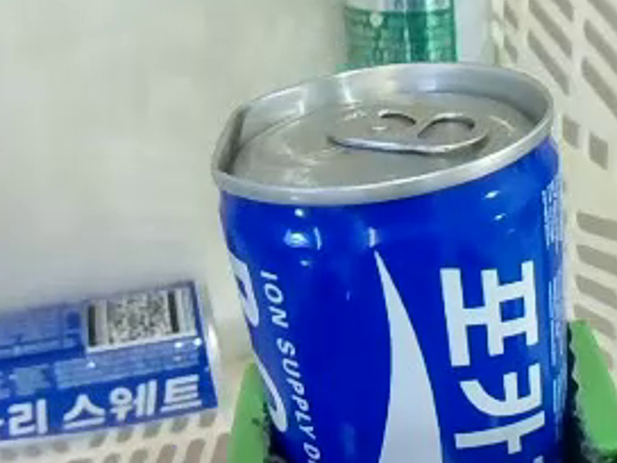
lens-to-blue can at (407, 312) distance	10.6 cm
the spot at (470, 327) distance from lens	10.7 cm
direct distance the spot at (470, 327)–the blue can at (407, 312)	0.9 cm
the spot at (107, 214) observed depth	31.8 cm
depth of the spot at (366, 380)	11.2 cm
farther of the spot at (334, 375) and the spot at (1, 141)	the spot at (1, 141)
